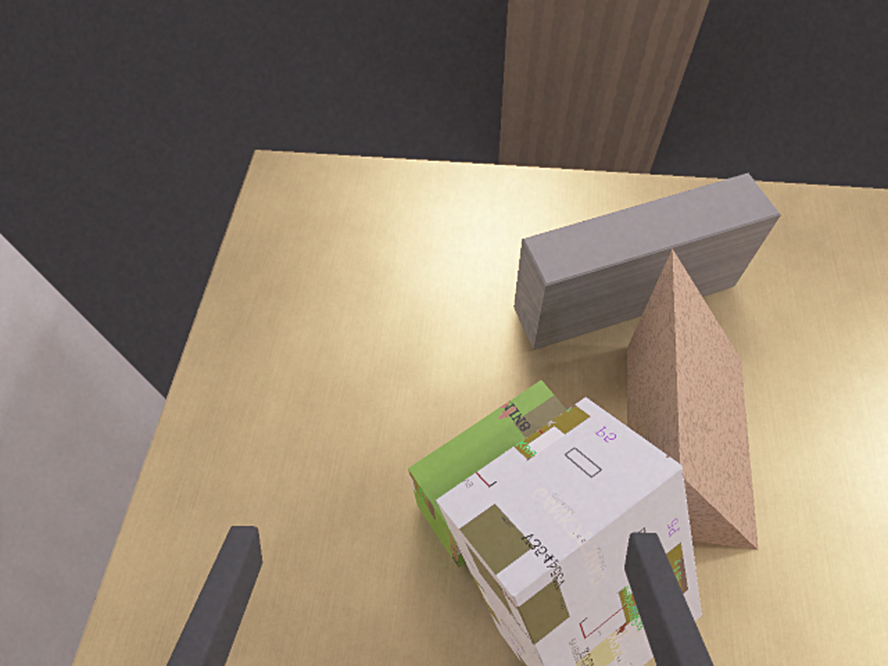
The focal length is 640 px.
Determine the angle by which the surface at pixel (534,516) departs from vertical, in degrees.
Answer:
61
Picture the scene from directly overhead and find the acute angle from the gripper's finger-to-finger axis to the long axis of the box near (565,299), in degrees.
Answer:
19
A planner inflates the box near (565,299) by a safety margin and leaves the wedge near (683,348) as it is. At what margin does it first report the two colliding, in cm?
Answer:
1.4
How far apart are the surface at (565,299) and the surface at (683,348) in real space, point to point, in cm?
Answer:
6.4
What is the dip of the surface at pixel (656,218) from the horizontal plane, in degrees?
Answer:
0
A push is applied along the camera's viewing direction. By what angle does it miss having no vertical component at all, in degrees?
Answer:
60
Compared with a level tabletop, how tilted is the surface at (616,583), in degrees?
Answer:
61
